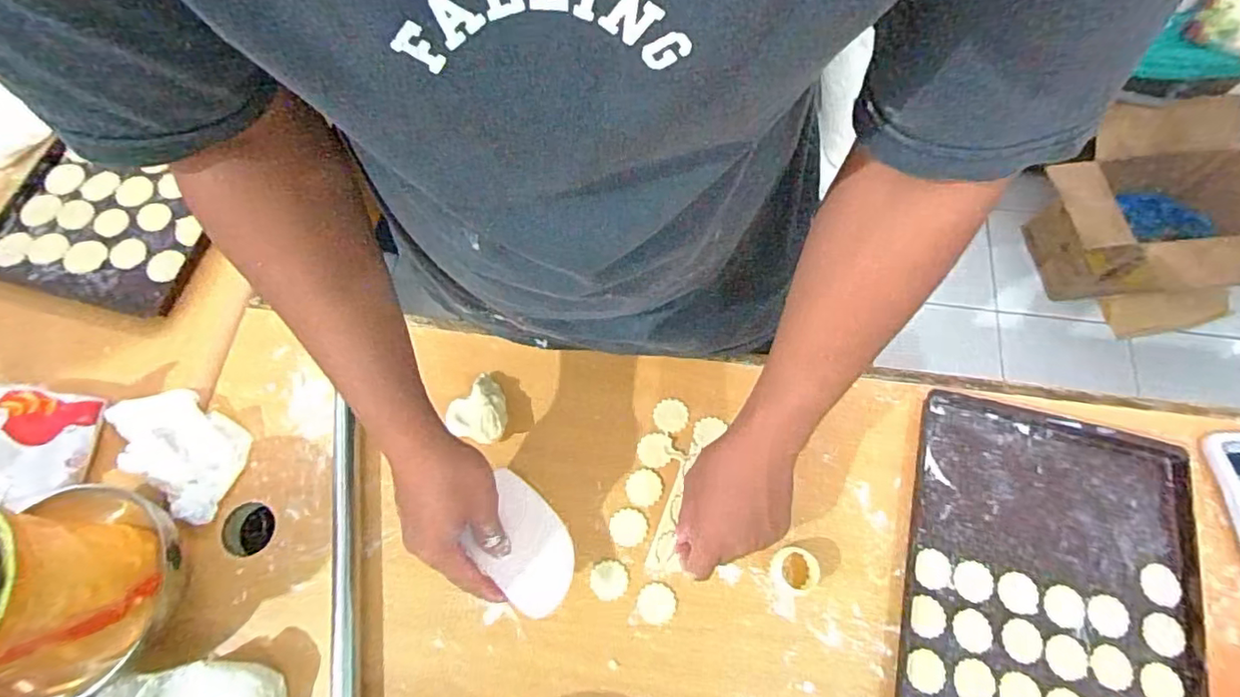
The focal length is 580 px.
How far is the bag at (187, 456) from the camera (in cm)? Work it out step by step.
Opposite edges: (107, 408), (226, 494)
Physical span: about 14.2 cm
Apparent span = sqrt((226 - 107)^2 + (494 - 408)^2) = 147 px
Distance = focal length * physical span / apparent span = 580 * 14.2 / 147 = 56.0 cm
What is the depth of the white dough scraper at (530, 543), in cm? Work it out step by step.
Opposite edges: (500, 468), (544, 617)
Physical span: about 13.1 cm
Apparent span = sqrt((544 - 500)^2 + (617 - 468)^2) = 155 px
Distance = focal length * physical span / apparent span = 580 * 13.1 / 155 = 49.0 cm
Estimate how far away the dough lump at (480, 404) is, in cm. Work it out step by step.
Opposite edges: (481, 373), (481, 444)
Physical span: about 6.9 cm
Apparent span = 444 - 373 = 71 px
Distance = focal length * physical span / apparent span = 580 * 6.9 / 71 = 56.4 cm
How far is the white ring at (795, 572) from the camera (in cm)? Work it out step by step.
Opposite edges: (770, 570), (820, 570)
Physical span: about 4.5 cm
Apparent span = 820 - 770 = 50 px
Distance = focal length * physical span / apparent span = 580 * 4.5 / 50 = 52.2 cm
